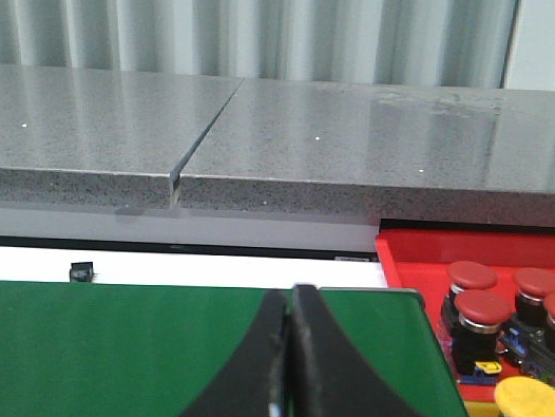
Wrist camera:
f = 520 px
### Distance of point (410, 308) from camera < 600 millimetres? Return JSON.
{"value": true}

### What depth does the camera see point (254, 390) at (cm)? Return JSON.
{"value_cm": 7.5}

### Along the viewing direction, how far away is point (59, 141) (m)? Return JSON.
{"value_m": 0.616}

